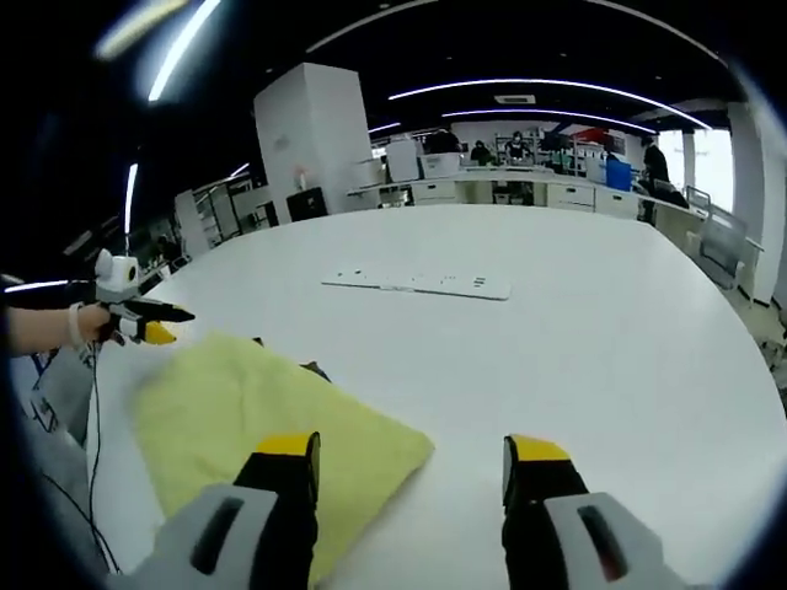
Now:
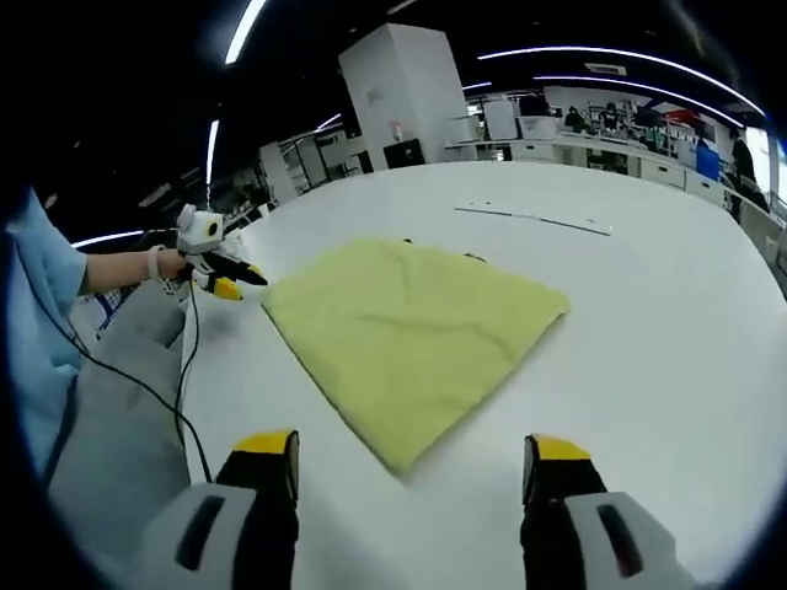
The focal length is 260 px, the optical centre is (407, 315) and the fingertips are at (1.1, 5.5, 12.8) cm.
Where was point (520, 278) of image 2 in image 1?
[364, 406]
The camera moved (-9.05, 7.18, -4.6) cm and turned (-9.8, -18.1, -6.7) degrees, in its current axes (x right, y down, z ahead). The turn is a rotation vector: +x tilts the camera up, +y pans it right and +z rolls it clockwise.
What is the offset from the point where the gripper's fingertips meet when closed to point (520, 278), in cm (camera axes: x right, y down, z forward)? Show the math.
Same point in image 1: (364, 406)
Lens distortion: too large to triangulate
Estimated depth ≈ 23.9 cm
Right of the camera ≈ 11.2 cm
Down from the camera ≈ -3.7 cm
From the fingertips = (right, down, depth) − fingertips = (11.2, -3.7, 23.9) − (1.1, 5.5, 12.8) = (10.1, -9.2, 11.1) cm
Is that point where the fingertips would close? no
